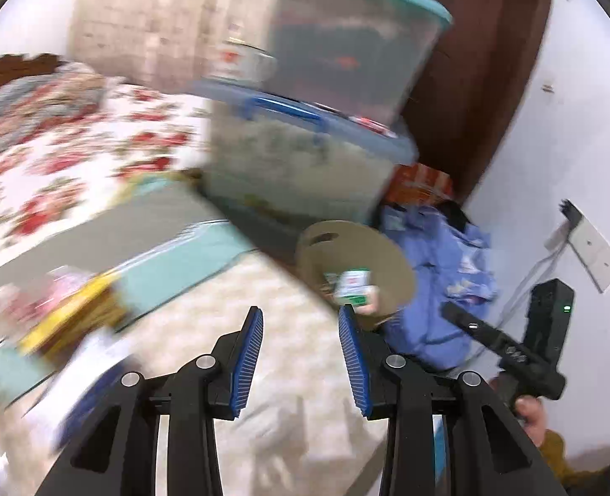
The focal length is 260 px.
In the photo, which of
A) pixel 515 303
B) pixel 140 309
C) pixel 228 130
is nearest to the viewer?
pixel 140 309

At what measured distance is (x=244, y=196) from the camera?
0.554 m

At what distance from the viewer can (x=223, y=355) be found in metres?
0.083

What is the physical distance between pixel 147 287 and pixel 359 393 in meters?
0.276

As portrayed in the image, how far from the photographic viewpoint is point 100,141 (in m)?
0.620

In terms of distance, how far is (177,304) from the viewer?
257 mm

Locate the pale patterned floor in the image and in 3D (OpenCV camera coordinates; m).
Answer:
(292,410), at (-0.012, 0.152, 0.206)

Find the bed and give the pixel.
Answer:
[58, 159]

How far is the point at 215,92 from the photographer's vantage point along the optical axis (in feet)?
1.318

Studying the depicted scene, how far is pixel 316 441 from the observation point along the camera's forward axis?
187mm

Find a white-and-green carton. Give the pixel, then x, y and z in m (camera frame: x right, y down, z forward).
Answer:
(353,285), at (0.097, 0.075, 0.505)

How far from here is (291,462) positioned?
0.166m

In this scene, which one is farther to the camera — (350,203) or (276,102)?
(350,203)

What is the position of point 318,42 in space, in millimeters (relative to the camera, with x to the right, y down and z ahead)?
(26, -391, 374)

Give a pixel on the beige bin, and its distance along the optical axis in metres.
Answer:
(376, 256), 0.499 metres

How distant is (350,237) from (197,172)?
1.404 ft

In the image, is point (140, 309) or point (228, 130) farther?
point (228, 130)

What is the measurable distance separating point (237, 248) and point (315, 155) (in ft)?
0.744

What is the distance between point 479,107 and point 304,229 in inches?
44.65

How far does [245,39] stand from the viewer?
0.372 m

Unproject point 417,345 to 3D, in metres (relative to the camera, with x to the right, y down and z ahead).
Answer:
(0.286, 0.244, 0.573)
